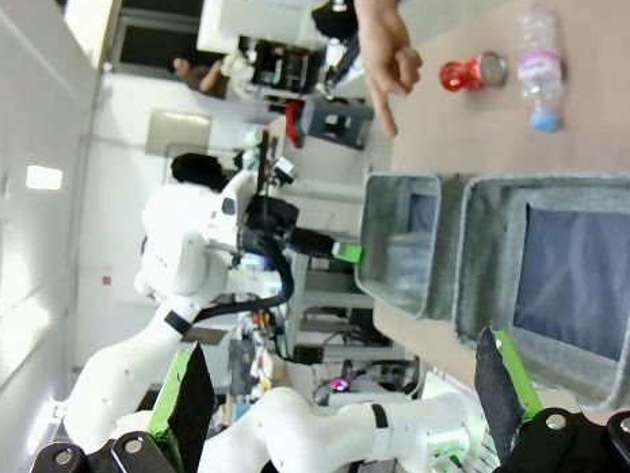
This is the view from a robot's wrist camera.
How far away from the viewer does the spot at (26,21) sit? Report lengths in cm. That's 299.6 centimeters.
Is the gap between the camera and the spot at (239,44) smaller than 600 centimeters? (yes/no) Yes
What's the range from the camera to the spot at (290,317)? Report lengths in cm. Its depth is about 222.2 centimeters.
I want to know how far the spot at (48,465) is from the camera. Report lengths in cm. Around 8.8 centimeters.
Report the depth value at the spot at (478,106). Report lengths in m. Estimated at 0.748 meters.
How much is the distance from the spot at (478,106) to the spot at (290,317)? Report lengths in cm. Estimated: 162.5 centimeters.
